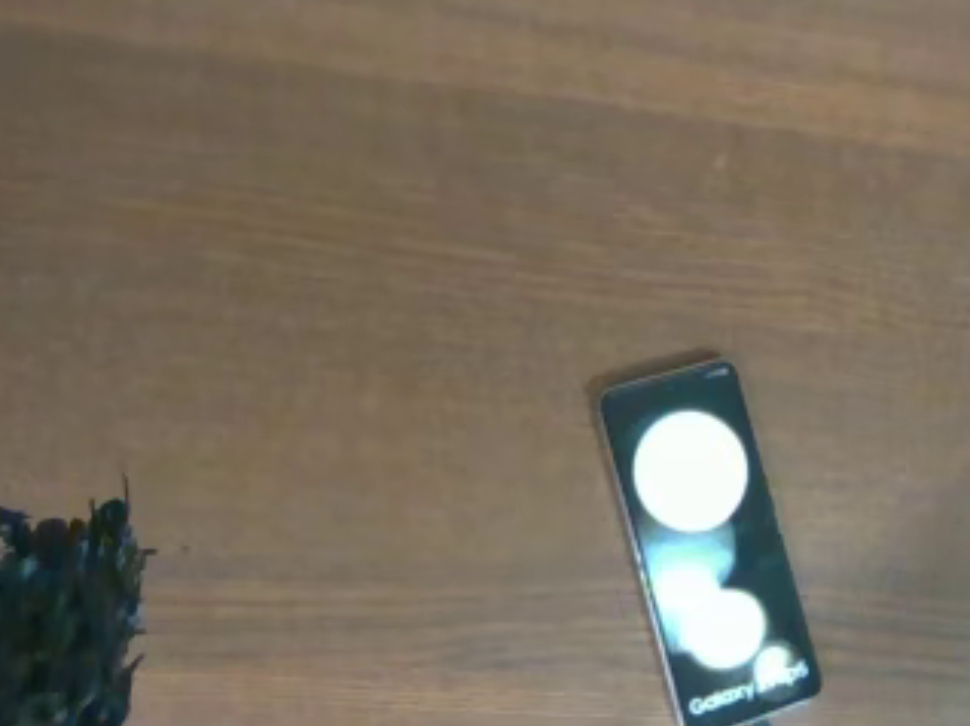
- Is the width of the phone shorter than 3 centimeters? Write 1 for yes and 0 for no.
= 0
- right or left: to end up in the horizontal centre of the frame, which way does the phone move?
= left
